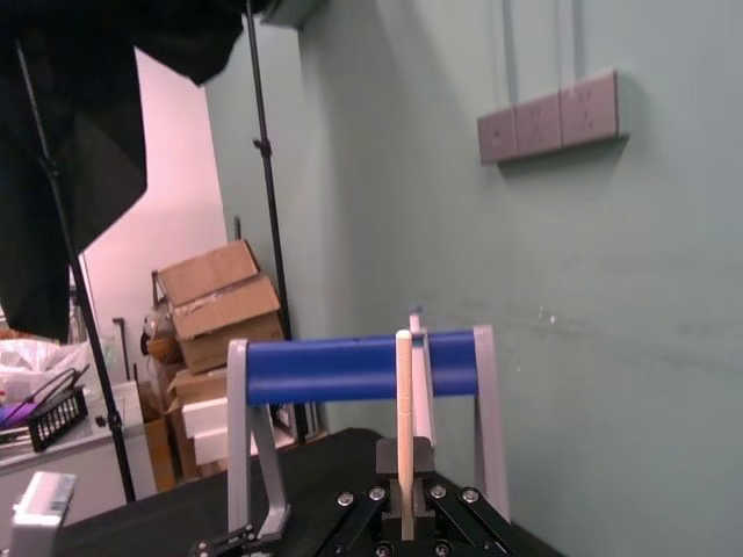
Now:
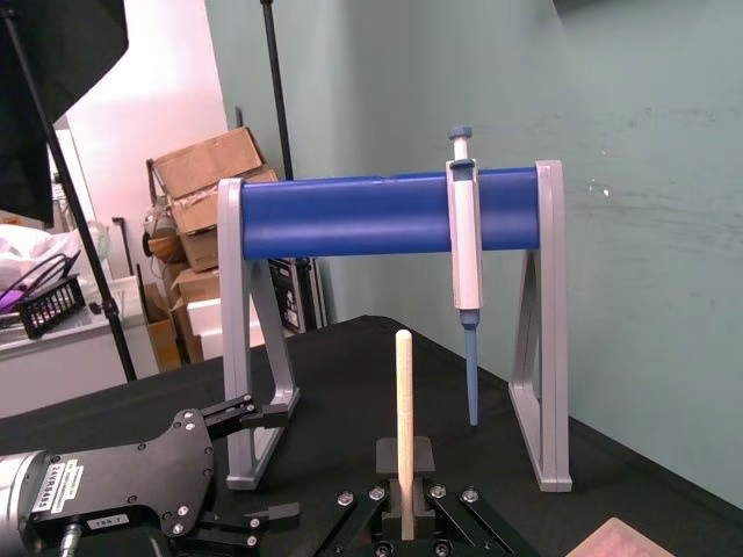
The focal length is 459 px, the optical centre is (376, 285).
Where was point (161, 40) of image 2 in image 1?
[170, 159]
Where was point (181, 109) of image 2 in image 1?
[184, 218]
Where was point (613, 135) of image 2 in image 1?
[553, 273]
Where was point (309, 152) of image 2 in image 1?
[301, 263]
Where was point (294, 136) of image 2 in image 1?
[287, 247]
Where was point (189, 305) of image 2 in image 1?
[184, 408]
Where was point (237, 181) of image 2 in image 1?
[243, 342]
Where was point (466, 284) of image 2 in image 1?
[421, 426]
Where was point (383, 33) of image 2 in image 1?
[365, 172]
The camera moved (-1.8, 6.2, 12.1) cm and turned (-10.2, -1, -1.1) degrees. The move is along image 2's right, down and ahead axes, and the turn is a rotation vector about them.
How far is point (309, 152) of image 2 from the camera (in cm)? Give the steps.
Same point in image 1: (301, 263)
Lens distortion: small
With the camera's turn undone = (301, 263) rotated by (10.2, 1, 1.1) degrees = (309, 178)
Parallax in y = 178 - 152 = 26 px
Pixels from centre = 178 - 285 = -107 px
Depth = (focal length * move down - pixels from centre * move ahead) / parallax = (459 * 6.2 - (-107) * 12.1) / 26 = (2845.8 - (-1294.7)) / 26 = 4140.5 / 26 = 159.2 cm
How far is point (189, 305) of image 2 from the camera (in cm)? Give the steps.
Same point in image 1: (184, 408)
Lens distortion: small
With the camera's turn undone = (184, 408) rotated by (10.2, 1, 1.1) degrees = (197, 320)
Parallax in y = 320 - 305 = 15 px
Pixels from centre = 320 - 285 = 35 px
Depth = (focal length * move down - pixels from centre * move ahead) / parallax = (459 * 6.2 - 35 * 12.1) / 15 = (2845.8 - 423.5) / 15 = 2422.3 / 15 = 161.5 cm
